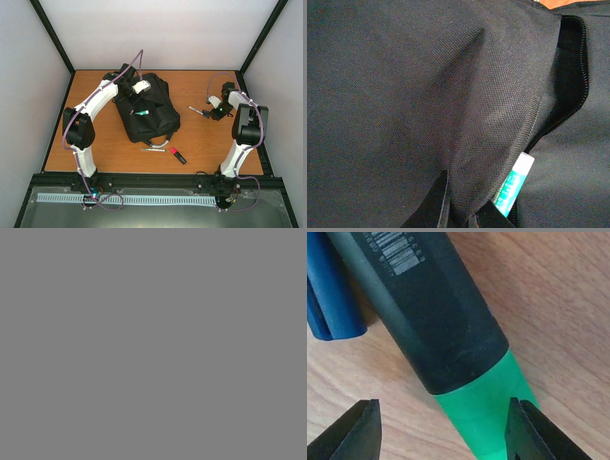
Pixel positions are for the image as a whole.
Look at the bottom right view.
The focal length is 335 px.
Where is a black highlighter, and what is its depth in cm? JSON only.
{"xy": [486, 414], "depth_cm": 9.6}
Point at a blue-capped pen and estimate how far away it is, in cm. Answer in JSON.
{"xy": [307, 269], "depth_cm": 8.7}
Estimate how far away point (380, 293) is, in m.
0.09
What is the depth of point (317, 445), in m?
0.06
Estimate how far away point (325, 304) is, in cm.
8.9
